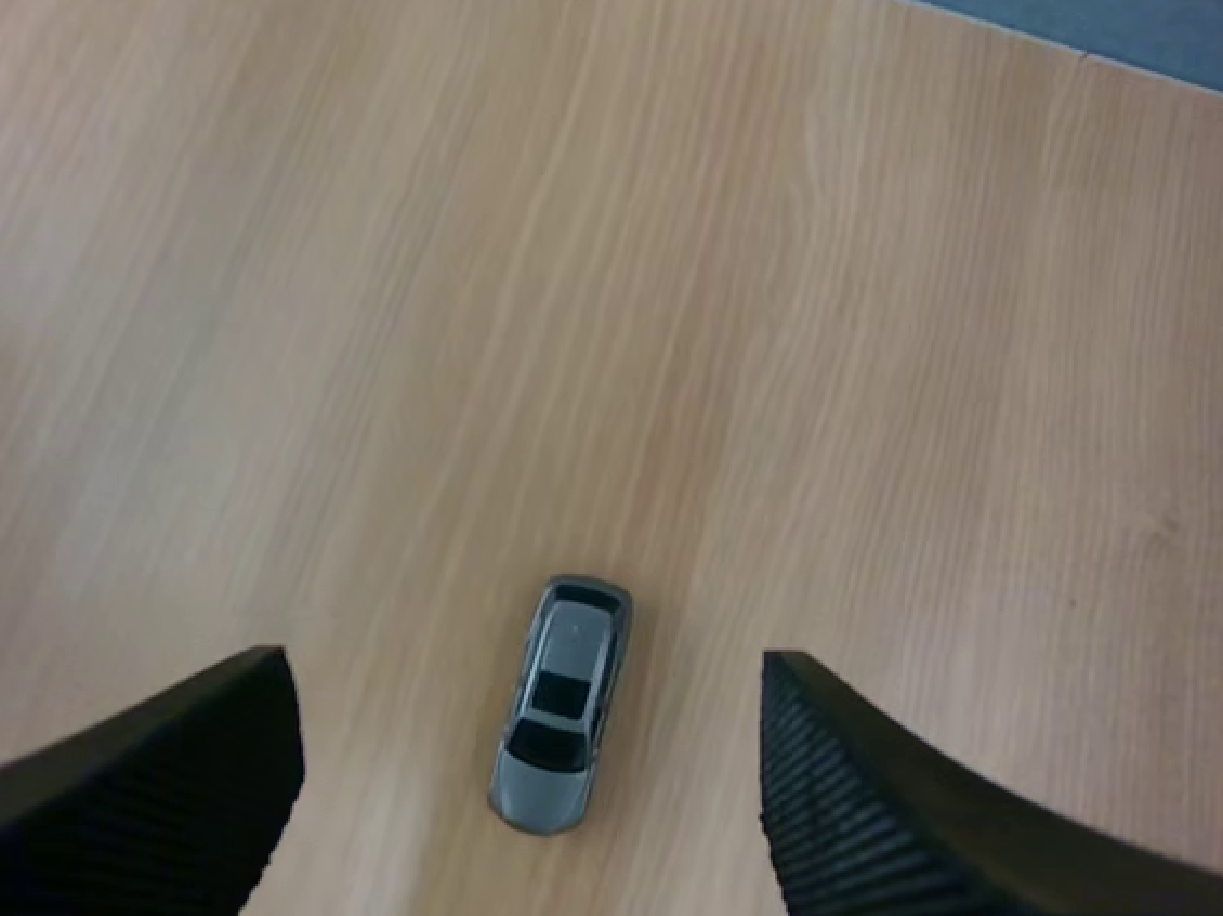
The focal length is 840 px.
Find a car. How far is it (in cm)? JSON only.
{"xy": [579, 637], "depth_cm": 22.2}
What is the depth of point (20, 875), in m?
0.064
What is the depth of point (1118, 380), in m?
0.272
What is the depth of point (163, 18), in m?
0.270
